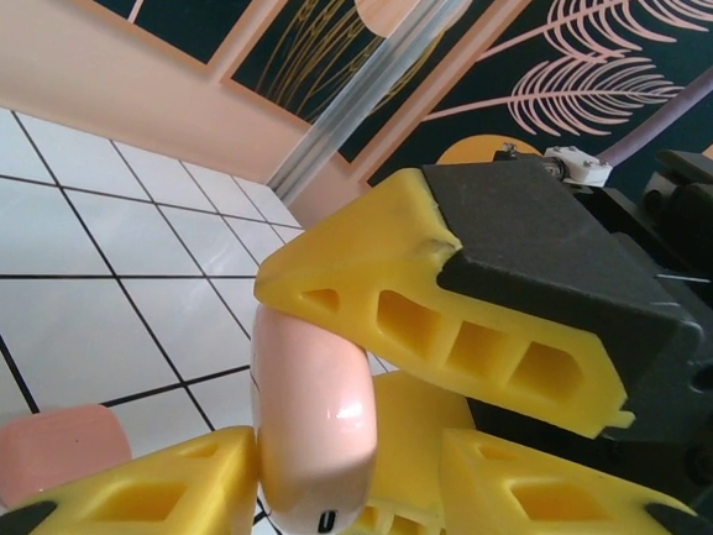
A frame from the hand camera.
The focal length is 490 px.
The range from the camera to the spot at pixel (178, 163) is 590 mm.
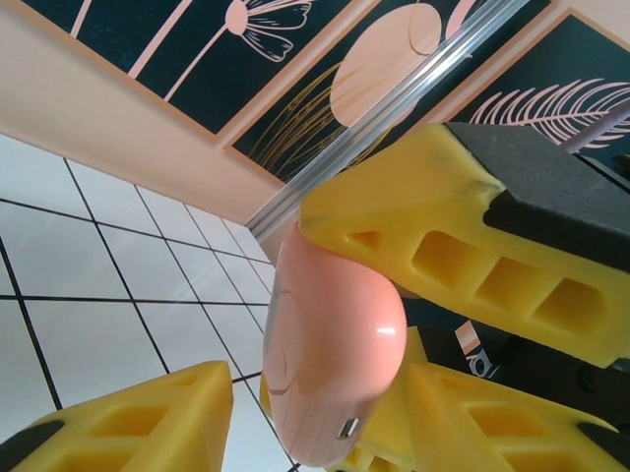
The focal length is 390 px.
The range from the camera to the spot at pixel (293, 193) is 828 mm.
